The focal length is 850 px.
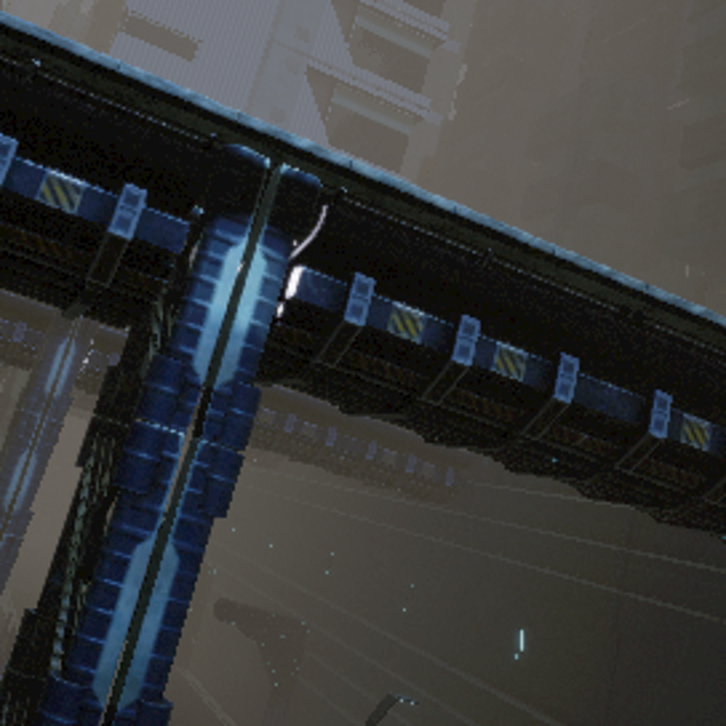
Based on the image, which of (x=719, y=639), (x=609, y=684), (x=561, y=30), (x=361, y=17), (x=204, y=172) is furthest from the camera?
(x=561, y=30)

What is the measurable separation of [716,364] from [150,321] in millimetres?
6742

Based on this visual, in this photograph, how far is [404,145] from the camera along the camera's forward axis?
5681 cm

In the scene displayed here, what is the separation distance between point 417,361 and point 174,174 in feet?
11.3

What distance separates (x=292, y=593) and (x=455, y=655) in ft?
37.0

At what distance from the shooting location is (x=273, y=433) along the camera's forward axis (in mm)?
25171

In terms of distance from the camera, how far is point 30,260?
835cm

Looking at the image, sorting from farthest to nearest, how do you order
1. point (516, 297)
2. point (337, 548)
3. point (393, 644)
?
point (337, 548) → point (393, 644) → point (516, 297)

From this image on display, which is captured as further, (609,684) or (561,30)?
(561,30)

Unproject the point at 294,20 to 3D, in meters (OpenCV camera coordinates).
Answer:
(-4.51, -22.50, 52.96)

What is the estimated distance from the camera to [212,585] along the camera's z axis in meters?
44.3

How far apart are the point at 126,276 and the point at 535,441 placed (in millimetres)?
5384

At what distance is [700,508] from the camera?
39.6 ft

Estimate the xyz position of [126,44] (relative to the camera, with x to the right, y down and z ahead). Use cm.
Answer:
(-1431, -1939, 4793)

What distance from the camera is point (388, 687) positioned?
91.6 feet

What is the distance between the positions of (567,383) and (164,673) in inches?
209

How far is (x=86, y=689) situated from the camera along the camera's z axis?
7.84m

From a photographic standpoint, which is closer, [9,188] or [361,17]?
[9,188]

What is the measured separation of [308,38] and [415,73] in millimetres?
8260

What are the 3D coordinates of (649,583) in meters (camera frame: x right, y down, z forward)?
(5.90, 4.46, 20.37)

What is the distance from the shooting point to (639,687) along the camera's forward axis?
20189 millimetres

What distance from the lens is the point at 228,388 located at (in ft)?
28.0

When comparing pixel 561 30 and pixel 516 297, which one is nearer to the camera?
pixel 516 297
